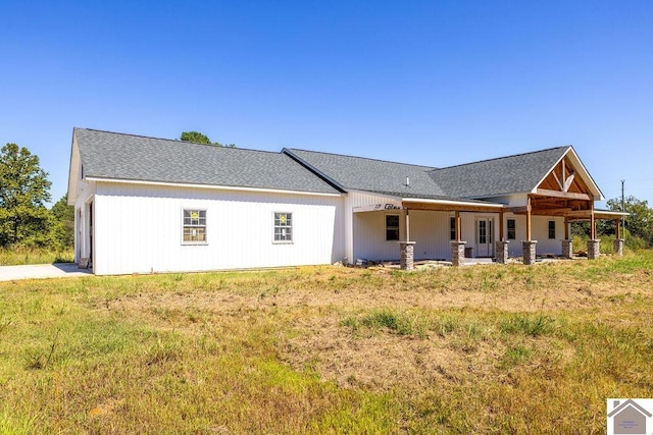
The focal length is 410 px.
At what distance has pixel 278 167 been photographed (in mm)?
20797

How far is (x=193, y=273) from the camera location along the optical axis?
15305 millimetres

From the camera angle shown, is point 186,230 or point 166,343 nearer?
point 166,343

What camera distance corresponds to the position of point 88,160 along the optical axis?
49.0ft

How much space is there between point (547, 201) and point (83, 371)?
985 inches

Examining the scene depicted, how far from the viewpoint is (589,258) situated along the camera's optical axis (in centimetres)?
2281

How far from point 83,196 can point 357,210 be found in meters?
12.3

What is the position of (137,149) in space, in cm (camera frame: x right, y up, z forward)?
(-809, 292, 1756)

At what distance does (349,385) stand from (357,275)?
1053 centimetres

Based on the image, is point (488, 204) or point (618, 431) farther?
point (488, 204)

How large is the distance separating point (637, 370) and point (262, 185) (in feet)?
48.0

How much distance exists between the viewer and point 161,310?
827 centimetres

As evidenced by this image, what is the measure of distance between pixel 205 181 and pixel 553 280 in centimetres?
1281

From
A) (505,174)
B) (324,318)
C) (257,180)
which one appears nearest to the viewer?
(324,318)

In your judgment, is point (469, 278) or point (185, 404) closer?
point (185, 404)

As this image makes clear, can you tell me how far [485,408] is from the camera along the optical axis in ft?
12.6

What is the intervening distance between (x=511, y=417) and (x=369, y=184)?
1879 centimetres

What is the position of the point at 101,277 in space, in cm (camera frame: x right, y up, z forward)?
(-741, -198, 1353)

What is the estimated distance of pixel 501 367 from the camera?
190 inches

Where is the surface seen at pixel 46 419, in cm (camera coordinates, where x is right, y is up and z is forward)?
(-248, -179, 363)

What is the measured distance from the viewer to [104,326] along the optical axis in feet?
22.4

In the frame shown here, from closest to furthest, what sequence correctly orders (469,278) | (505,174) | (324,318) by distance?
(324,318) < (469,278) < (505,174)

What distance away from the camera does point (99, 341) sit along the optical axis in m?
5.85
